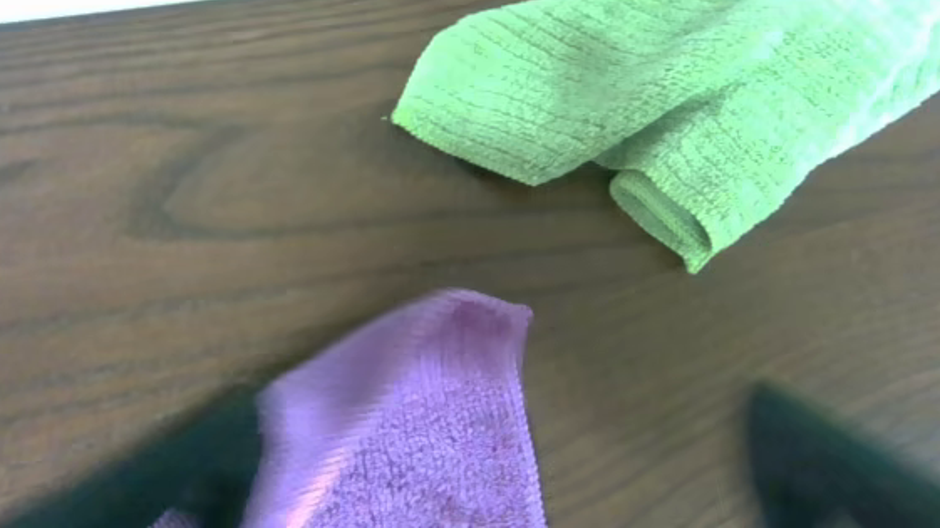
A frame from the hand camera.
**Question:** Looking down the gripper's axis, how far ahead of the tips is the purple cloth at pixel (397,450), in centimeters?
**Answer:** 6.5

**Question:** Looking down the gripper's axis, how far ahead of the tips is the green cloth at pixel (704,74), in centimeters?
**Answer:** 14.1

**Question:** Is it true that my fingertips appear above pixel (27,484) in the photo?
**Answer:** yes

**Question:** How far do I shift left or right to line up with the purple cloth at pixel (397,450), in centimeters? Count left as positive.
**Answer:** +3.4

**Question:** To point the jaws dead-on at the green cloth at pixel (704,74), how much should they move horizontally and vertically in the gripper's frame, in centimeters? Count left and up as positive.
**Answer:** -7.9, +3.7

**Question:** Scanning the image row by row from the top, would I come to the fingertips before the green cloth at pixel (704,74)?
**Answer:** no

